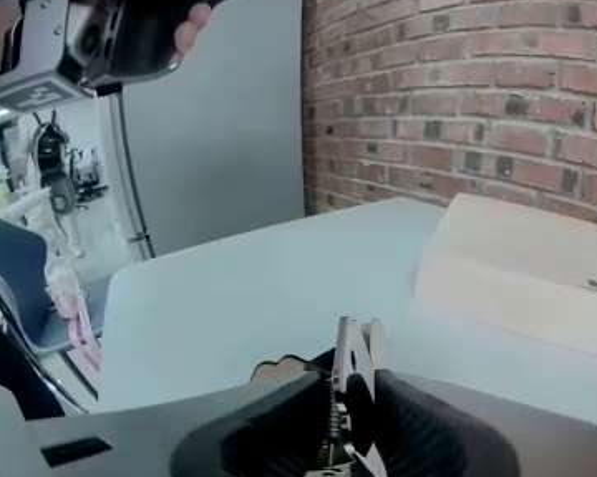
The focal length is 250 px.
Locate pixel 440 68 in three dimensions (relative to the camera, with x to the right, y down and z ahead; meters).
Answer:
(0.289, -0.374, 0.425)

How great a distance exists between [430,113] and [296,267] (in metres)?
0.47

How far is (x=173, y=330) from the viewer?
0.22 m

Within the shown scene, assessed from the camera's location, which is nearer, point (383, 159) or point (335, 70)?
point (383, 159)

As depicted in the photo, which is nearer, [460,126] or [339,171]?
[460,126]

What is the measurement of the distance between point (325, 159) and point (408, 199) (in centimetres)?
37.4

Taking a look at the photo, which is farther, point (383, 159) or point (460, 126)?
point (383, 159)

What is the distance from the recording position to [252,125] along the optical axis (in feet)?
2.36

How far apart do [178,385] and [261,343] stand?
71mm

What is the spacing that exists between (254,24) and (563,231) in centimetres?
85.7

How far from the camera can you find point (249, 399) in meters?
0.07

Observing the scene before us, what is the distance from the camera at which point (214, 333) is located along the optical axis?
8.34 inches

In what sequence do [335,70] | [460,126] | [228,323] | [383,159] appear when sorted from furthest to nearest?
[335,70]
[383,159]
[460,126]
[228,323]

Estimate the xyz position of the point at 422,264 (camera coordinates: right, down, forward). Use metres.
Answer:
(0.109, 0.023, 0.204)

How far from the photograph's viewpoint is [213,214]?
29.57 inches

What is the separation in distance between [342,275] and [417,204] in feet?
1.21

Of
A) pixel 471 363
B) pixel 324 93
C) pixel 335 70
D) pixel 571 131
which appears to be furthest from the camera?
pixel 324 93

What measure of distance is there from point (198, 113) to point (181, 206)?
0.25 metres

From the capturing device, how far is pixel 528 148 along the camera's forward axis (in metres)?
0.32

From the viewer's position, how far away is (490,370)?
0.453 ft

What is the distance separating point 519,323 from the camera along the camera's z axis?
0.513ft

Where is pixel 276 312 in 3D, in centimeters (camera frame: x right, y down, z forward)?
(-2.2, 6.9, 23.4)

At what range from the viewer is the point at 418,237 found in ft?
1.20
